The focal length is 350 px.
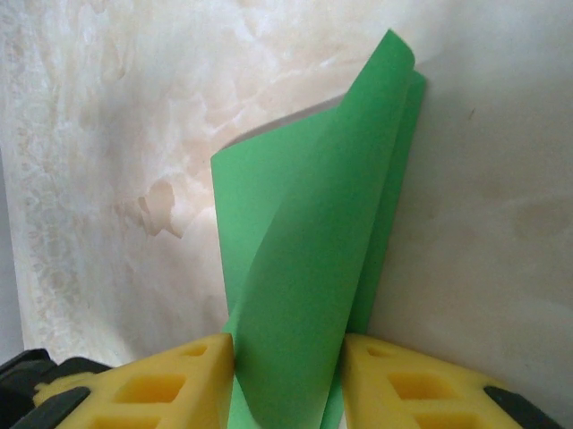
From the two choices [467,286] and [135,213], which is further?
[135,213]

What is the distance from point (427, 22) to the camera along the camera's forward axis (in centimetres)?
7.3

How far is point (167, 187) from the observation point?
6.32 inches

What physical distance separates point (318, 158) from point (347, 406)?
63 millimetres

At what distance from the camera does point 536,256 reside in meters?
0.063

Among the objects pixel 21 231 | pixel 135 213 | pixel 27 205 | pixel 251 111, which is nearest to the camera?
pixel 251 111

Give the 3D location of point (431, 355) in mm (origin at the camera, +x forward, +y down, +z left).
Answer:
(80, 31, -33)

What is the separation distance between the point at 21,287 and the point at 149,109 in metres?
0.506

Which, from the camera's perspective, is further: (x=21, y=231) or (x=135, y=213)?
(x=21, y=231)

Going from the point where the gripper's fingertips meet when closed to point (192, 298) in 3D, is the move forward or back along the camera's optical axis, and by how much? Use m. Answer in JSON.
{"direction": "forward", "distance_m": 0.062}

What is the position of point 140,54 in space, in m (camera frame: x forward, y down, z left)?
(0.167, -0.078, 0.070)

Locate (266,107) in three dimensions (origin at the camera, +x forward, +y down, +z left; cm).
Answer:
(10.9, -3.4, 0.6)

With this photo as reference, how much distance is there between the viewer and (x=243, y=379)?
88 mm

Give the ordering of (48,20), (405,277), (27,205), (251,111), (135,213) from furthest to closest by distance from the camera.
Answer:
(27,205)
(48,20)
(135,213)
(251,111)
(405,277)

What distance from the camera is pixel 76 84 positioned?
0.785 feet

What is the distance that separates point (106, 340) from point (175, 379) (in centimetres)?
21.5

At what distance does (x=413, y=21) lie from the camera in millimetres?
75

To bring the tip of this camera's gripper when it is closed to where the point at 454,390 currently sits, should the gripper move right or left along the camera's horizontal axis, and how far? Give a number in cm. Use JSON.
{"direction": "right", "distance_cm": 3.1}

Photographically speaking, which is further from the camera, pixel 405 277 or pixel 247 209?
pixel 247 209

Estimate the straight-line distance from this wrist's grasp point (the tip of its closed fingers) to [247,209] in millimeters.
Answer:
47

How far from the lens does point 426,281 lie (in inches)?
3.10

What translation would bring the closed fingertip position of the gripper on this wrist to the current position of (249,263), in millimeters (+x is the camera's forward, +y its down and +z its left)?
(26, -20, 13)

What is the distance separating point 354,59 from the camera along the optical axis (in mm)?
86

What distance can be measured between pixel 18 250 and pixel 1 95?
8.45 inches

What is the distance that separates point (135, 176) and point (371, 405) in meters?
0.162

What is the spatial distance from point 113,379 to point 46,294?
406 millimetres

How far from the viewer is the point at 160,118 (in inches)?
6.25
